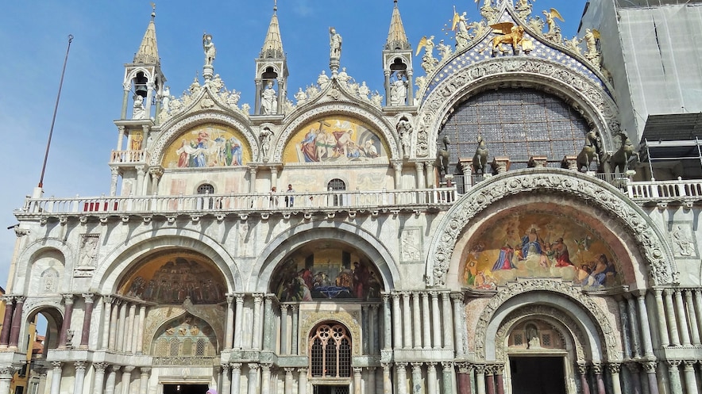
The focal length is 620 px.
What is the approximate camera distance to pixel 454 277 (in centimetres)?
2041

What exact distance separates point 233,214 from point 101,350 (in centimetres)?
624

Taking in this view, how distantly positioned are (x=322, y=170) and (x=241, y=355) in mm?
8097

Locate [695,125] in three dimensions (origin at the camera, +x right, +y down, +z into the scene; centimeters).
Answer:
(1297, -269, 2314)

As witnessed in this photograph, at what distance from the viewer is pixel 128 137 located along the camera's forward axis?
2518cm

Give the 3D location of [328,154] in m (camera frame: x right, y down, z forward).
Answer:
(-0.91, -1.69, 24.74)

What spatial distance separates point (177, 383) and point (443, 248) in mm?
10657

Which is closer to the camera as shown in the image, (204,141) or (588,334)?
(588,334)

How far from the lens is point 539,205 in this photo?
69.2 feet

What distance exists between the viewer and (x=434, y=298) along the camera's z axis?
1993 cm

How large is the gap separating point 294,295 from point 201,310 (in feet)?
11.4

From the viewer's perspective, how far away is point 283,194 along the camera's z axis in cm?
2143

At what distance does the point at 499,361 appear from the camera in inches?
819

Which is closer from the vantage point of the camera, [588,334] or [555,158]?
[588,334]

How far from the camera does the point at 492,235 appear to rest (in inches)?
859

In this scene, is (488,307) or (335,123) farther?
(335,123)

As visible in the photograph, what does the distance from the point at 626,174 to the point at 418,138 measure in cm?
771

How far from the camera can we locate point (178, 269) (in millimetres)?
22839

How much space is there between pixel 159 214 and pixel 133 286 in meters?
3.01

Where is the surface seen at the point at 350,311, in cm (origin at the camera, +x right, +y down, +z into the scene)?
(-1, 408, 2196)

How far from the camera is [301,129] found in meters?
25.1
